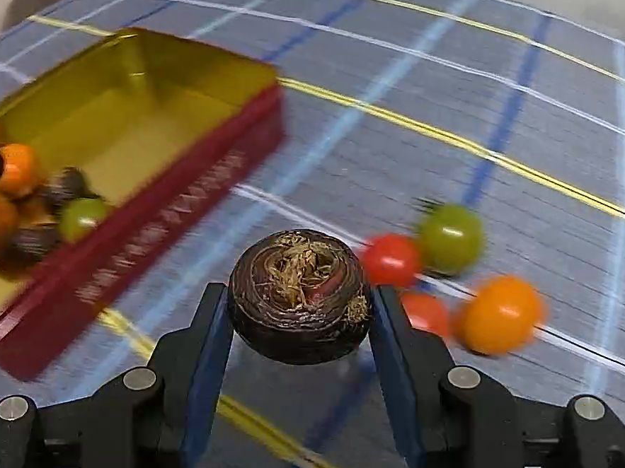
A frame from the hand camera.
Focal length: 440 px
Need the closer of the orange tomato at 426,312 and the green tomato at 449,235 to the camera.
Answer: the orange tomato
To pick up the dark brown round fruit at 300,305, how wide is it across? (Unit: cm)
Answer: around 3.6 cm
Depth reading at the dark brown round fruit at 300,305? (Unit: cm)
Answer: around 10.3 cm
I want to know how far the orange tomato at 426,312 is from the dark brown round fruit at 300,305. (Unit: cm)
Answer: around 8.6 cm
